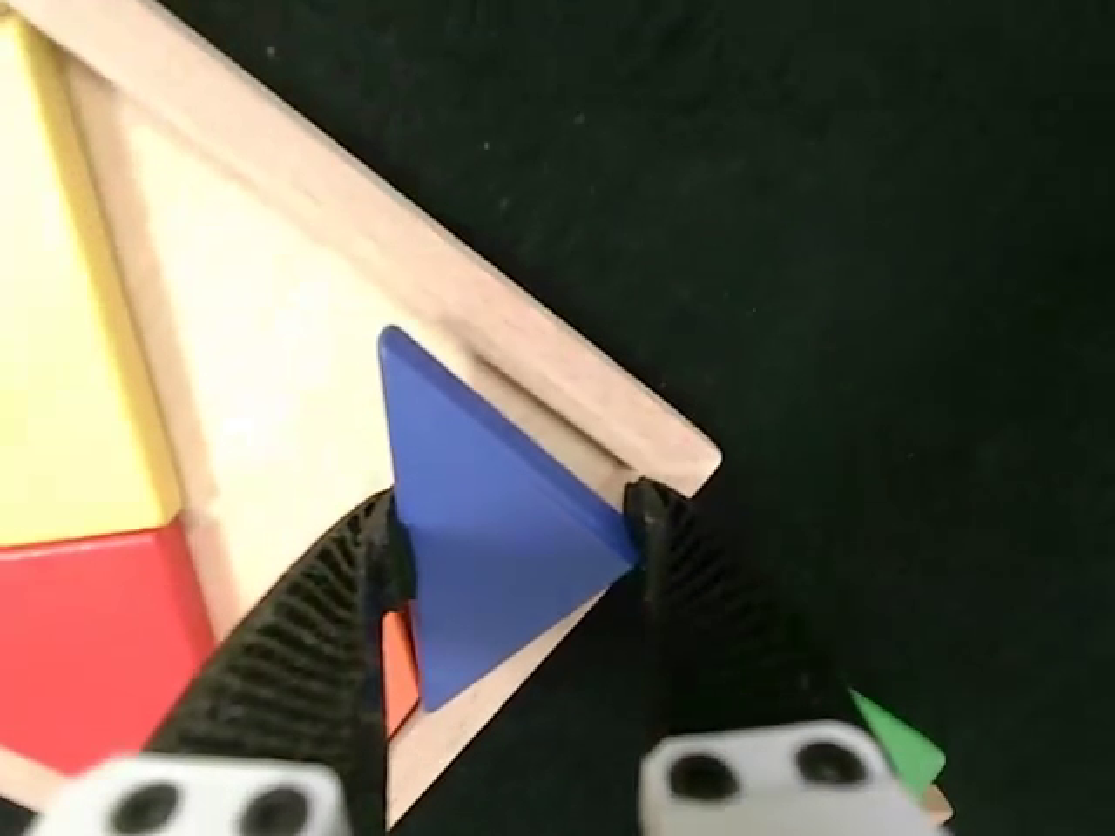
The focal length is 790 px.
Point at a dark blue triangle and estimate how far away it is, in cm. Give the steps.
Location: (516, 544)
Edge pixels: (401, 520), (596, 495)
Apparent span = √((596 - 401)² + (520 - 495)²) = 197 px
True span ≈ 2.8 cm
Distance from the camera = focal length · true span / apparent span = 790 · 2.8 / 197 = 11.2 cm
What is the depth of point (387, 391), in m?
0.102
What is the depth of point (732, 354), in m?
0.122
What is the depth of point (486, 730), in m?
0.143
